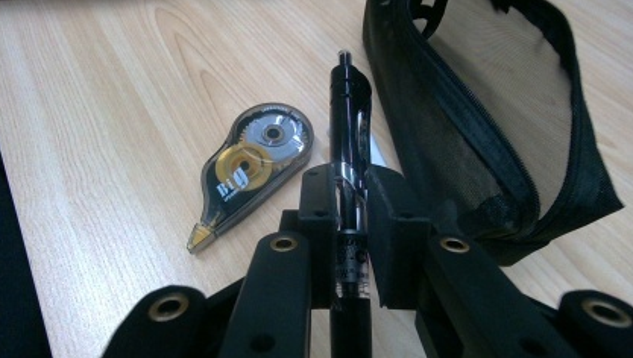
Which object, the correction tape dispenser at 249,163 or the point at 463,222, has more distance to the camera?
Answer: the correction tape dispenser at 249,163
Which object, the point at 81,228 or the point at 425,219, has more distance to the camera?
Answer: the point at 81,228
Which object, the point at 586,240 or the point at 108,266, has more distance to the camera?
Answer: the point at 586,240
So is the point at 428,187 further from the camera than 30 cm, would you say?
Answer: no
Say how far the correction tape dispenser at 249,163 is from the point at 425,219. No need to be exact.
Answer: 13 cm
Please tell me the depth of the point at 70,204 as seen from the camera. No need to be exact.
Answer: 17 cm
